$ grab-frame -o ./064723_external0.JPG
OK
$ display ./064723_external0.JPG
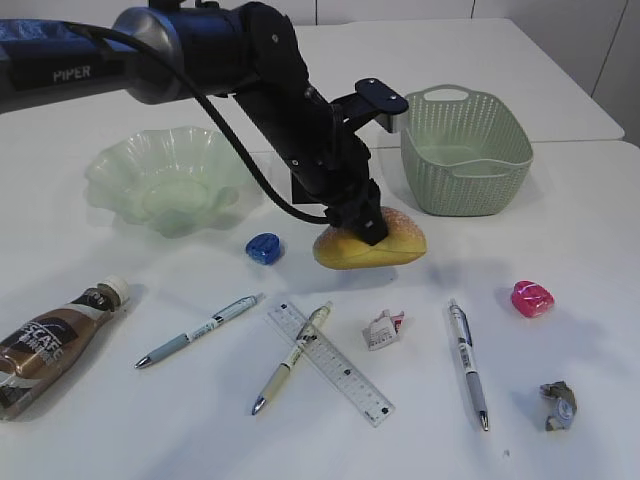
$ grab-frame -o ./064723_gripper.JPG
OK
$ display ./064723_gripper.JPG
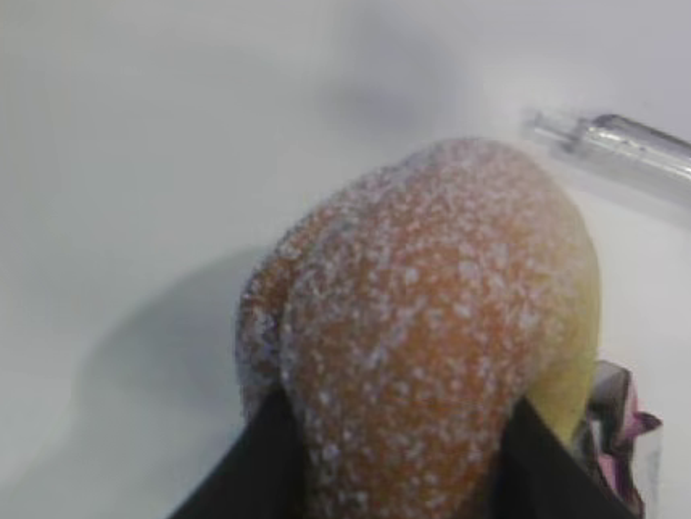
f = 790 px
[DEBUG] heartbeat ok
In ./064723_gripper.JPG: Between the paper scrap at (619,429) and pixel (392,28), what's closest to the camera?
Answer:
The paper scrap at (619,429) is nearer the lens.
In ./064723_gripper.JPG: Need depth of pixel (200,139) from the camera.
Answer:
Pixel (200,139) sits about 21.4 cm away.
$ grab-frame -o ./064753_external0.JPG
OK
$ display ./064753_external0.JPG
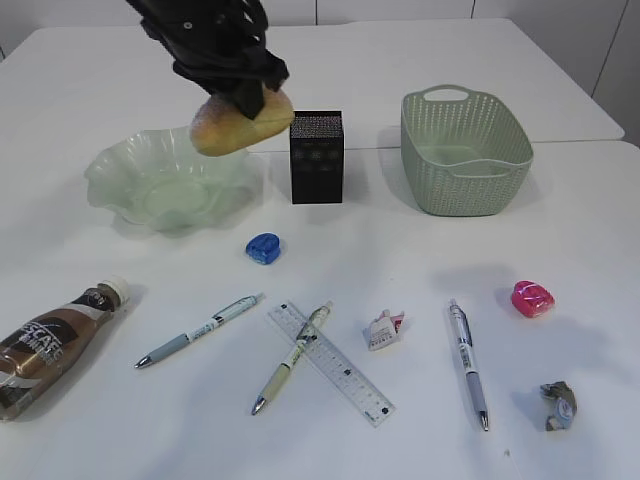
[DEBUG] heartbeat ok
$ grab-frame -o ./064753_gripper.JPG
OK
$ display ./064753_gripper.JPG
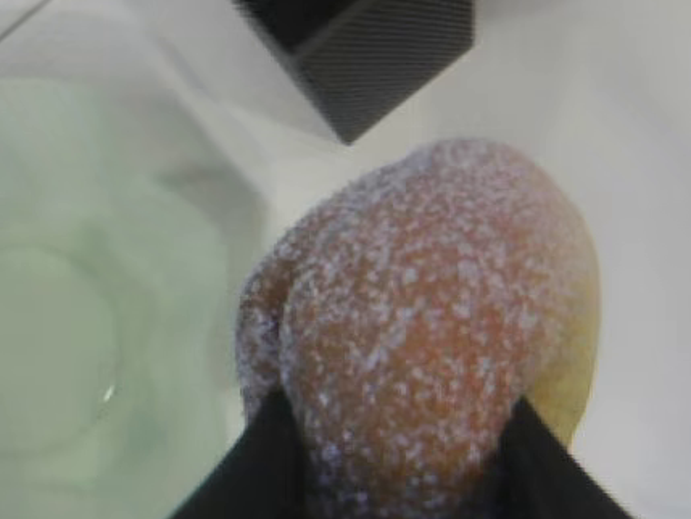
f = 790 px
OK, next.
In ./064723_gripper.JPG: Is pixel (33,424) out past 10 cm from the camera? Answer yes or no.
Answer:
Yes.
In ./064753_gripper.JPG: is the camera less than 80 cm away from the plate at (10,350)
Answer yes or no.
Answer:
Yes.
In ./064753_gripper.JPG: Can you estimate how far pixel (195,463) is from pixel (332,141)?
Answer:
About 14.4 cm.
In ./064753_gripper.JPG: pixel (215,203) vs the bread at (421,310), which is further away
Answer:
Pixel (215,203), by depth.
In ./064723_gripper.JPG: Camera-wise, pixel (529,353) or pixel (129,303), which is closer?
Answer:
It's pixel (529,353).
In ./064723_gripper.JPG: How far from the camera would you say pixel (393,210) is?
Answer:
11.2 cm from the camera.
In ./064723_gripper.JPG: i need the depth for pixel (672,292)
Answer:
Around 21.6 cm.
